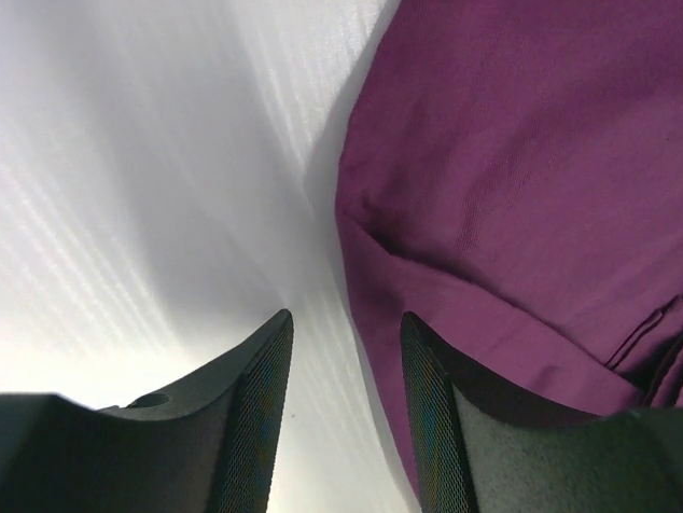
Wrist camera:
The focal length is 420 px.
- Please tell me the depth of the surface at 623,309 as seen from the camera.
- 19.5 cm
- the surface at 50,211 vs the surface at 343,287, which is further away
- the surface at 343,287
- I want the one farther from the camera, the surface at 312,368 or the surface at 208,240.
- the surface at 312,368
- Give the range difference of the surface at 588,146 relative to the surface at 296,144.
- 2.3 cm
